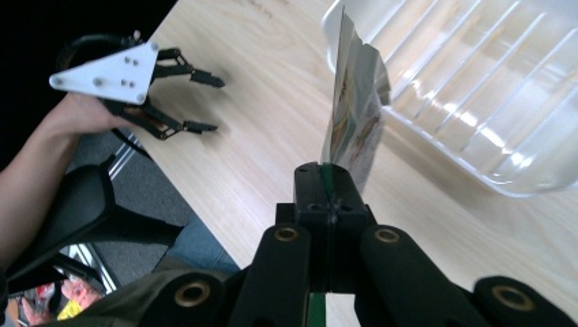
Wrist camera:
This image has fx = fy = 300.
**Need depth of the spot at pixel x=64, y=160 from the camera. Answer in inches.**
15.3 in, roughly.

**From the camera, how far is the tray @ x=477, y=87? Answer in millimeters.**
Around 296 mm.

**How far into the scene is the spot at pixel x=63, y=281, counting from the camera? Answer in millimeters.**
Depth: 1287 mm.

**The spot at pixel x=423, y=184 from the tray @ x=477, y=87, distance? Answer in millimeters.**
It comes to 111 mm.

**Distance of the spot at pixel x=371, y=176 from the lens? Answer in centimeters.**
Estimated at 32.4 cm.

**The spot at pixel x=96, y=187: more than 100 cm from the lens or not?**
Nope.

